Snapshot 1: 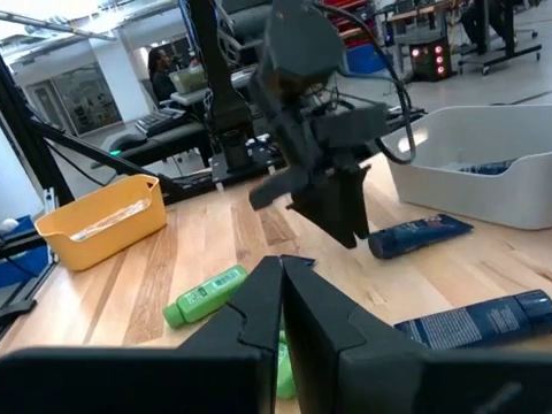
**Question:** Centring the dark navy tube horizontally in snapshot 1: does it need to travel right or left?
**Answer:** left

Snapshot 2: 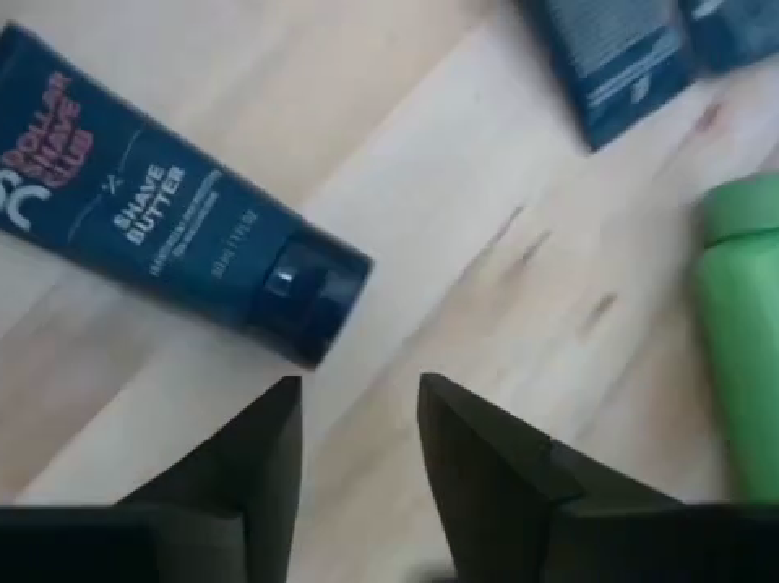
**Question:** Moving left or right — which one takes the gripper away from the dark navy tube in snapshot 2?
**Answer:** right

